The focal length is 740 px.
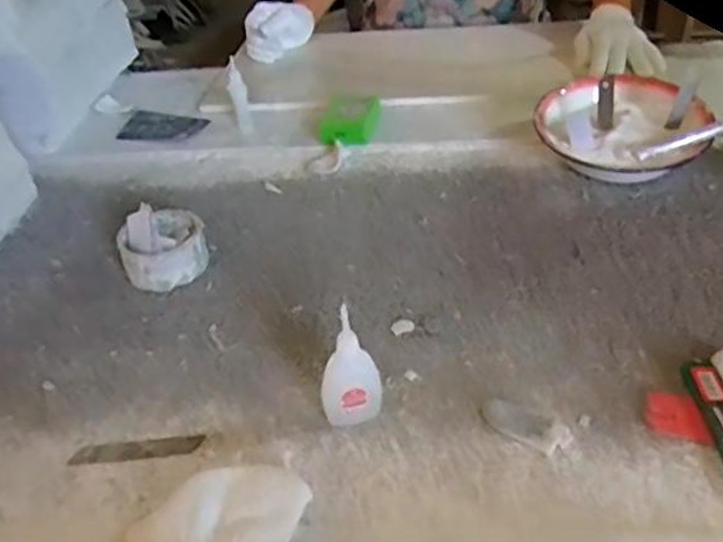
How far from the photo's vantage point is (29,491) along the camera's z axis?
55.4 centimetres

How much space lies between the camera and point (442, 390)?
0.59m

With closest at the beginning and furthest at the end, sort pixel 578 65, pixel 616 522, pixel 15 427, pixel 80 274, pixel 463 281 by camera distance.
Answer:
pixel 616 522 < pixel 15 427 < pixel 463 281 < pixel 80 274 < pixel 578 65

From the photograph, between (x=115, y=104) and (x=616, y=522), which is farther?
(x=115, y=104)

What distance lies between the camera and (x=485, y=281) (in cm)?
70.7

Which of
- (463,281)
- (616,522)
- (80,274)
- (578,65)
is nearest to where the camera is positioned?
(616,522)

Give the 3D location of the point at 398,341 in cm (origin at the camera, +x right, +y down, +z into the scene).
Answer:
(3.3, 6.2, 64.9)

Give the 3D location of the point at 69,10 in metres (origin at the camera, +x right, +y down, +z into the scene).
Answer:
(-0.380, -0.339, 0.968)

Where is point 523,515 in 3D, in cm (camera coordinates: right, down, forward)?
(10.8, 16.2, 49.4)

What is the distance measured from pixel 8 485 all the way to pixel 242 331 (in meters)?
0.22

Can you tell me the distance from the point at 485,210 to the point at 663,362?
272 millimetres

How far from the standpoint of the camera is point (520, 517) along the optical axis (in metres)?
0.49

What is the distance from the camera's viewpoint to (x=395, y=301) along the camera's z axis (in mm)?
691

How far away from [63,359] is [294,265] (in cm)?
22.8

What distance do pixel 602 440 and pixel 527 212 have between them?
315 mm

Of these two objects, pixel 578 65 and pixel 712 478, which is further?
pixel 578 65

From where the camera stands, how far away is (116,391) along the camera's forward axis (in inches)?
24.60

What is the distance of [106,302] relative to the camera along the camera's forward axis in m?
0.73

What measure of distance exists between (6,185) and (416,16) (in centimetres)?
73.7

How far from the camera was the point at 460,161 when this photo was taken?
0.89 meters

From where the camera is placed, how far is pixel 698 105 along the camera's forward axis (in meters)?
0.82

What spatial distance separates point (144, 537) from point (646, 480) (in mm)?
336
